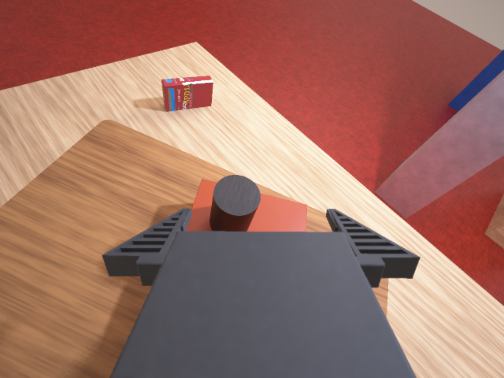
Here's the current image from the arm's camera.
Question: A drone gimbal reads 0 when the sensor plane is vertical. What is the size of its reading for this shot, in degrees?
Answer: 55

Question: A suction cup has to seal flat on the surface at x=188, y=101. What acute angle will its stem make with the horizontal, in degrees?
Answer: 0

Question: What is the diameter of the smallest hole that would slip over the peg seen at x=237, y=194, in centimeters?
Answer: 4

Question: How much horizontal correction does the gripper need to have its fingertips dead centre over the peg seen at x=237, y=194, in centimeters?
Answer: 4

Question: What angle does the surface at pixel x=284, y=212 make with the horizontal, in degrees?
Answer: 0

